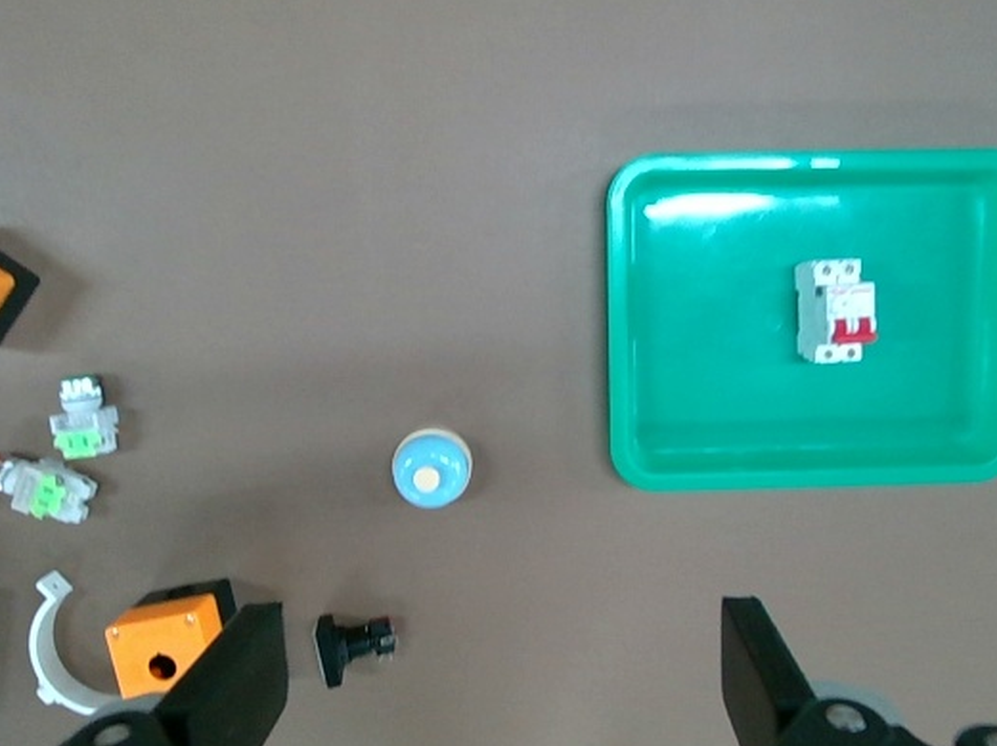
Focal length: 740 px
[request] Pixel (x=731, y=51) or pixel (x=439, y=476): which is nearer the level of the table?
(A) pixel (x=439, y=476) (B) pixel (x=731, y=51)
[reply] (B) pixel (x=731, y=51)
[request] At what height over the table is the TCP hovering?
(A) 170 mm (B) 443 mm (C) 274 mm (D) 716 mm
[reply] (B) 443 mm
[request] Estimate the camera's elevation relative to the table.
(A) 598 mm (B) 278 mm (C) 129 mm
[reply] (A) 598 mm
